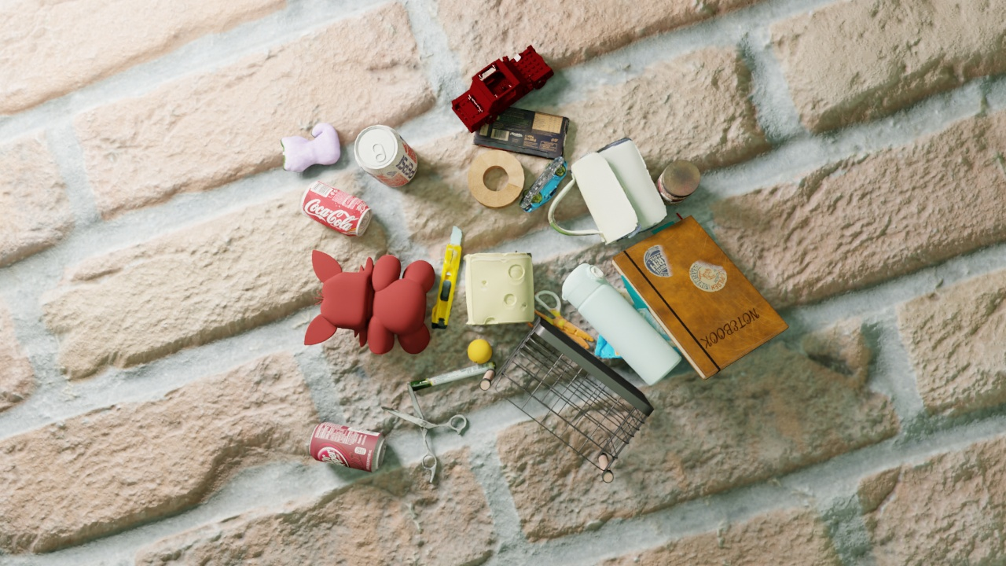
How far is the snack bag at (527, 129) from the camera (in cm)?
119.7
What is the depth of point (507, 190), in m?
1.179
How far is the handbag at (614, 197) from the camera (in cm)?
115.8
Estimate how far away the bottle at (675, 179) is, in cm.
113.3
